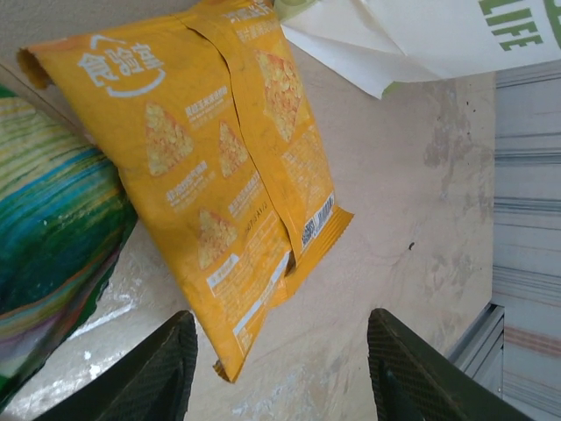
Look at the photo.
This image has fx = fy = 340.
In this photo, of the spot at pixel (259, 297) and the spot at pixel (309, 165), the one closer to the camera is the spot at pixel (259, 297).
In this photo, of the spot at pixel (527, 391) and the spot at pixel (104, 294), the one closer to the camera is the spot at pixel (104, 294).
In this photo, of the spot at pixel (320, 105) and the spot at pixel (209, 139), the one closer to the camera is the spot at pixel (209, 139).
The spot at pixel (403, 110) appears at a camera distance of 289 millimeters.
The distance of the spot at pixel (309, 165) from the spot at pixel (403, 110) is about 154 millimeters.
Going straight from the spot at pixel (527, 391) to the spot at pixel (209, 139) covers 717 millimeters.
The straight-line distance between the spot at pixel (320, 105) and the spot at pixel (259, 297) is 131 millimeters.
